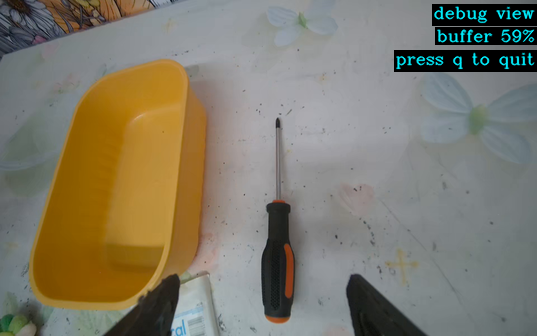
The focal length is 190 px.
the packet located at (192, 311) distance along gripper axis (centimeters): 5.2
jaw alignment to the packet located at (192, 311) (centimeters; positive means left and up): (7.1, -11.4)
